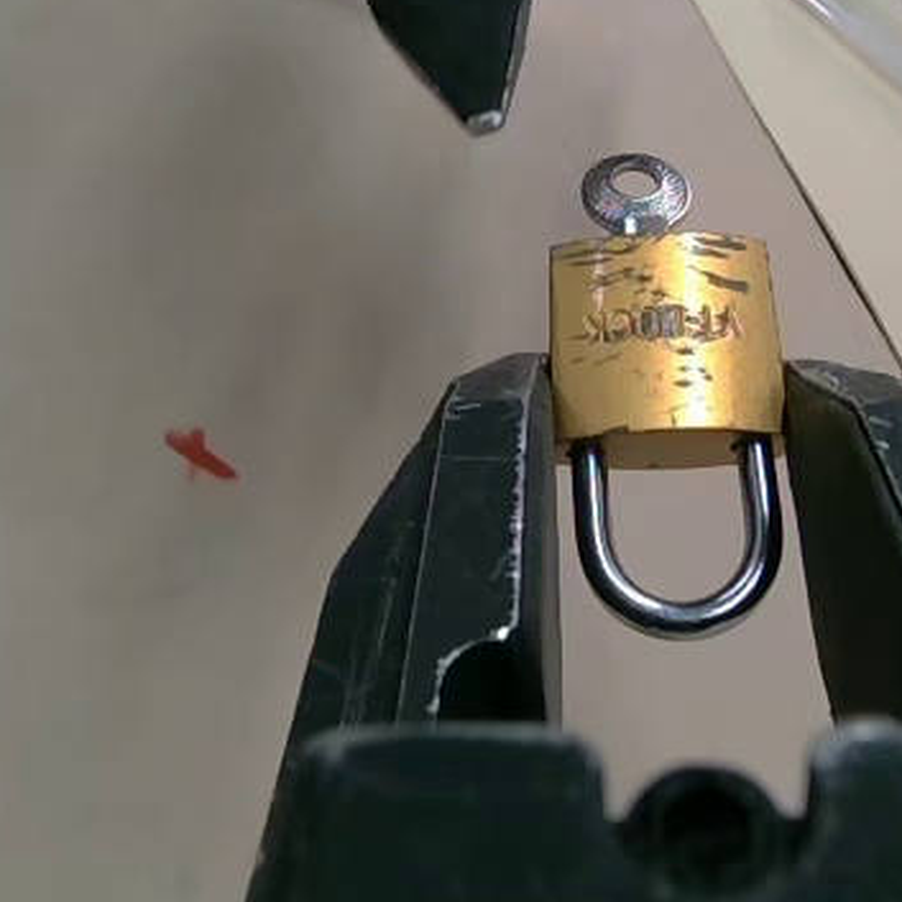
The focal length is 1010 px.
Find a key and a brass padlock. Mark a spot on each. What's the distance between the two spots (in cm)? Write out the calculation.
Key: pixel (629, 192), depth ≈ 12.0 cm
Brass padlock: pixel (663, 353), depth ≈ 10.3 cm
Offset across the image ≈ 1.9 cm
Depth offset = 12.0 - 10.3 = 1.7 cm
Total distance = √(offset across the image² + depth offset²) = √(1.9² + 1.7²) = 2.5 cm
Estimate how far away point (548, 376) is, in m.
0.109
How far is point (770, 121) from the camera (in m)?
0.390
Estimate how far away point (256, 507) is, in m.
0.205
